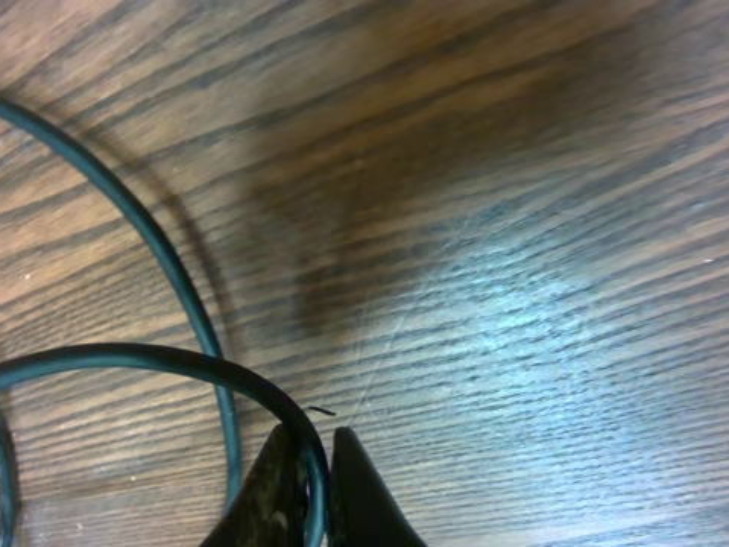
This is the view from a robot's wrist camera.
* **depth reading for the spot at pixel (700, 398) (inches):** 4
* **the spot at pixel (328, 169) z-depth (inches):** 4
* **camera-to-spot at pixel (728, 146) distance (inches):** 3
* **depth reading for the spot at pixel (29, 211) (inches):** 4
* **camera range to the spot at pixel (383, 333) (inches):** 4
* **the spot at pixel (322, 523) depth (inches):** 3
